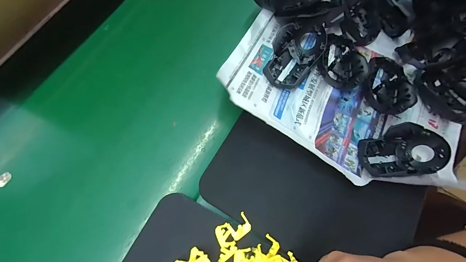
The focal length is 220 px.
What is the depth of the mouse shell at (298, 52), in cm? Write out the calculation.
Edge pixels: (310, 24), (280, 88)
True size ≈ 11.5 cm
Size in pixels = √((310 − 280)² + (88 − 24)²) = 71 px
Depth = focal length × true size / size in pixels = 220 × 11.5 / 71 = 35.6 cm
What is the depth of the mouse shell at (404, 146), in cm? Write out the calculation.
Edge pixels: (357, 155), (450, 146)
True size ≈ 13.8 cm
Size in pixels = √((450 − 357)² + (155 − 146)²) = 93 px
Depth = focal length × true size / size in pixels = 220 × 13.8 / 93 = 32.6 cm
